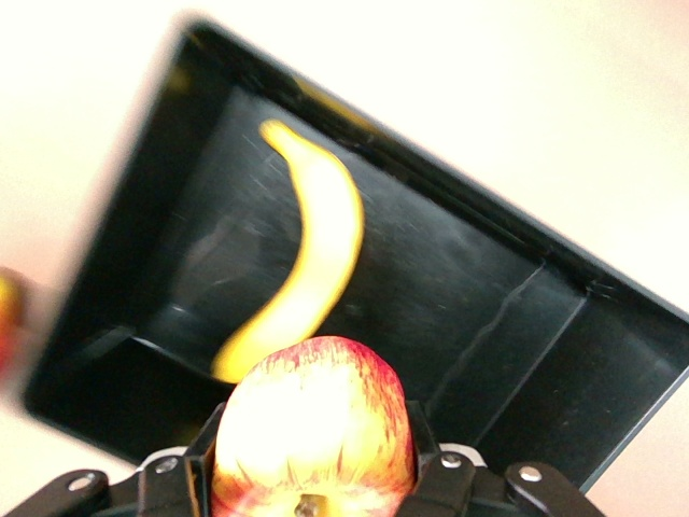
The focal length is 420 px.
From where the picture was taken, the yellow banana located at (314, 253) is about 28.2 centimetres away.
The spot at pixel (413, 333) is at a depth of 33.5 centimetres.
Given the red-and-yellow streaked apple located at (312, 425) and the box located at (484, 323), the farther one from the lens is the box.
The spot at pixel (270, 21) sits 27.9 centimetres from the camera.
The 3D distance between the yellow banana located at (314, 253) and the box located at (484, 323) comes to 15.1 centimetres.
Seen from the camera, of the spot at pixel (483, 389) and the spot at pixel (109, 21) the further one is the spot at pixel (483, 389).
